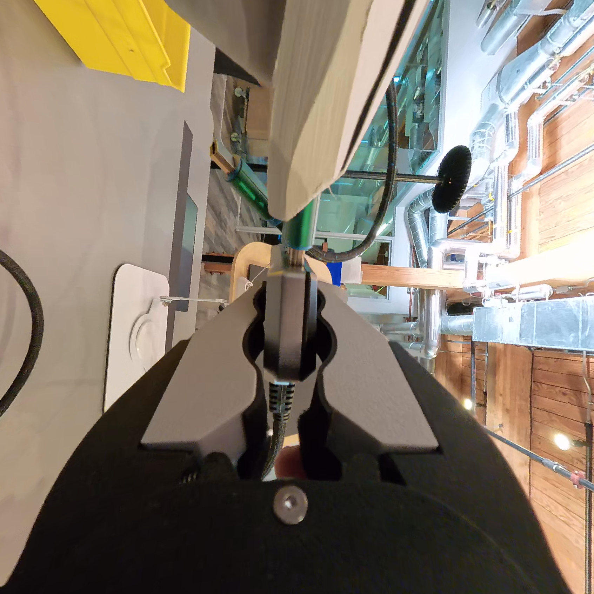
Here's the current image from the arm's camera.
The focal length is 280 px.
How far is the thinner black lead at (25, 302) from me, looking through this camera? 25.0 cm
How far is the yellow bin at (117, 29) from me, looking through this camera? 26.2 cm
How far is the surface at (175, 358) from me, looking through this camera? 8.4 cm
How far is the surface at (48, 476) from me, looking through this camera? 28.0 cm
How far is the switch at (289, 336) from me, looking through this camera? 9.2 cm
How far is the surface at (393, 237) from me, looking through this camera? 435.6 cm
